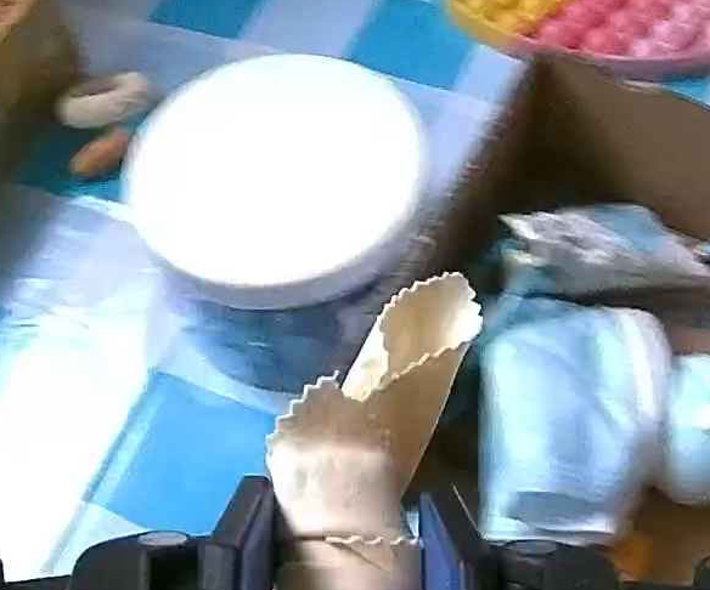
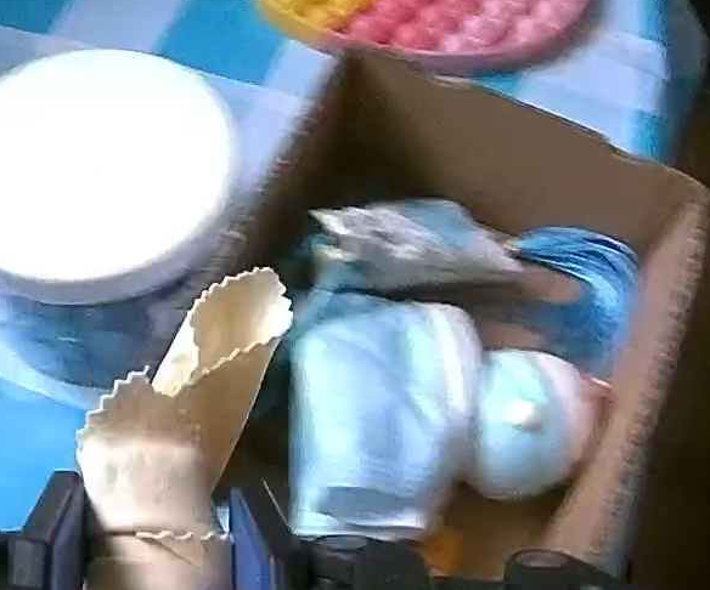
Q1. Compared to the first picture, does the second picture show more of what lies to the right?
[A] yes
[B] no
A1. A

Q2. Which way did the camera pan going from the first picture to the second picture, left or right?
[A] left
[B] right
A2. B

